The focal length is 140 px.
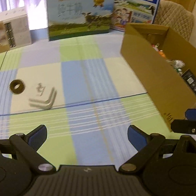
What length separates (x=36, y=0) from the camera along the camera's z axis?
1061 mm

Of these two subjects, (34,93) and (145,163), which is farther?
(34,93)

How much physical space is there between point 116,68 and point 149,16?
0.331 m

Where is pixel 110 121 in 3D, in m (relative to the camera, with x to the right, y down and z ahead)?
(0.031, 0.056, 0.339)

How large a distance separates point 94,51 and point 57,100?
253 millimetres

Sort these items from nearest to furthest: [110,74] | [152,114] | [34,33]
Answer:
[152,114]
[110,74]
[34,33]

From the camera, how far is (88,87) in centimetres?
39.5

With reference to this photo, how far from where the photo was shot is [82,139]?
0.301 meters

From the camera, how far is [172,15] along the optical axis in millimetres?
656

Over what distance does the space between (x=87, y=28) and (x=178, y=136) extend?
51.8 cm

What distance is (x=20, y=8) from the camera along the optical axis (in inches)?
16.67

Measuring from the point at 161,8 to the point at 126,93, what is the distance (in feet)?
1.850

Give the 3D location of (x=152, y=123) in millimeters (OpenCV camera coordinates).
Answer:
(142, 68, 347)

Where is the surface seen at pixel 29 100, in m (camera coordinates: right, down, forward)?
(-0.168, 0.007, 0.319)

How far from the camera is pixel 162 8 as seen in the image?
59.7 centimetres

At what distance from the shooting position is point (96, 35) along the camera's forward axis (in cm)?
58.1

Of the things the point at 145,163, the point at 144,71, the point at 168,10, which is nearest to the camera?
the point at 145,163

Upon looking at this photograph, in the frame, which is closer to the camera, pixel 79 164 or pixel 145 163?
pixel 145 163

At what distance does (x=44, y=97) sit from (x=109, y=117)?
0.537 feet

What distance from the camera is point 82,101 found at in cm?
36.4

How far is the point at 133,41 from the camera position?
0.409m

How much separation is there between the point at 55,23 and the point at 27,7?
1026 millimetres

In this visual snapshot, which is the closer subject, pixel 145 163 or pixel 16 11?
pixel 145 163
